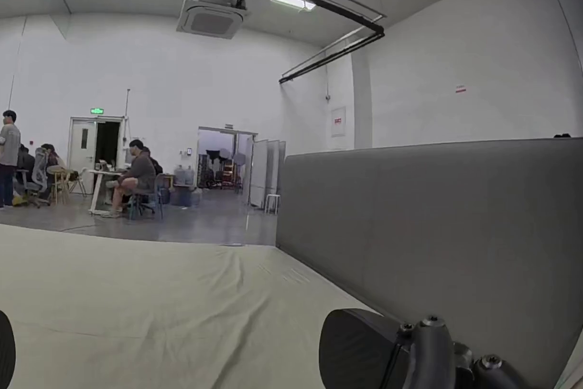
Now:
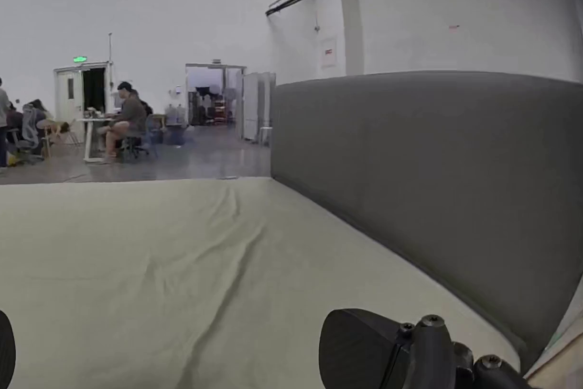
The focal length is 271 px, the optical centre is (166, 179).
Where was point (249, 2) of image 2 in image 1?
[264, 69]
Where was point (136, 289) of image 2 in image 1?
[135, 350]
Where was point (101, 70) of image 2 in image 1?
[115, 124]
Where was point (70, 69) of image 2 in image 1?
[86, 119]
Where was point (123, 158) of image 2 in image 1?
[129, 214]
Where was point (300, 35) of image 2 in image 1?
[311, 105]
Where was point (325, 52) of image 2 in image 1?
[334, 121]
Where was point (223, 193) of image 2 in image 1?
[227, 260]
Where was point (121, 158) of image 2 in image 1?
[127, 213]
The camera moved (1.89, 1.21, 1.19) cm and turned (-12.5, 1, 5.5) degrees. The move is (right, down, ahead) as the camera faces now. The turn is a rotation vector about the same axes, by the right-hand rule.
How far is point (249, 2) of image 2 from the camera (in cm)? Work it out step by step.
Match in image 1: (264, 69)
Lens distortion: too large to triangulate
Depth ≈ 648.2 cm
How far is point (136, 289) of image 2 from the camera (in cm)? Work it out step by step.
Match in image 1: (135, 350)
Lens distortion: too large to triangulate
Depth ≈ 55.1 cm
